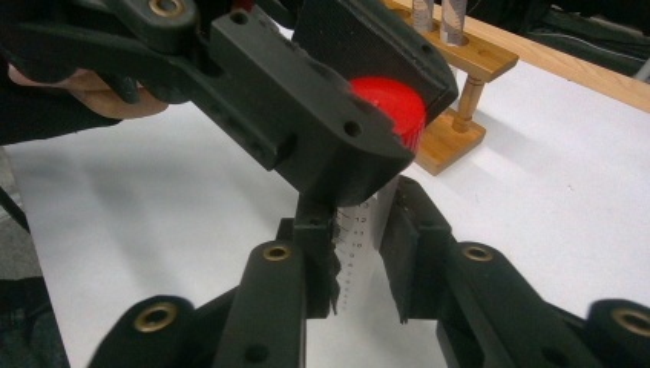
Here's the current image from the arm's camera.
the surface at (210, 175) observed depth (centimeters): 28.6
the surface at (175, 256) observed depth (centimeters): 23.6
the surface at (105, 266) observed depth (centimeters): 23.2
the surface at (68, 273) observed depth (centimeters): 22.8
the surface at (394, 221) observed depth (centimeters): 8.7
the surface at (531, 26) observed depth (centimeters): 161.1
